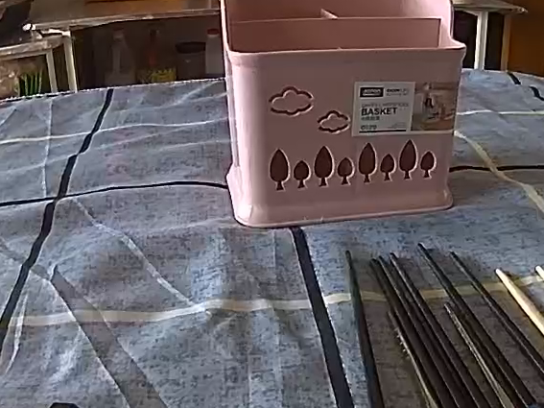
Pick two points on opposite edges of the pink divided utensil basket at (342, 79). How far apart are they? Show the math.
Physical span ≈ 14.4 cm
Opposite edges: (228, 108), (456, 99)
Apparent span = √((456 − 228)² + (108 − 99)²) = 228 px
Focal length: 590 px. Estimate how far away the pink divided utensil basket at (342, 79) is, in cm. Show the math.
Depth = focal length × physical span ÷ apparent span = 590 × 14.4 ÷ 228 = 37.3 cm
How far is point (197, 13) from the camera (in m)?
1.29
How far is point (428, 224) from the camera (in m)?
0.37
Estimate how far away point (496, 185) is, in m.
0.42
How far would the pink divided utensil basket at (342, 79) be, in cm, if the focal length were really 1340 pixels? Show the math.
Depth = focal length × physical span ÷ apparent span = 1340 × 14.4 ÷ 228 = 84.6 cm
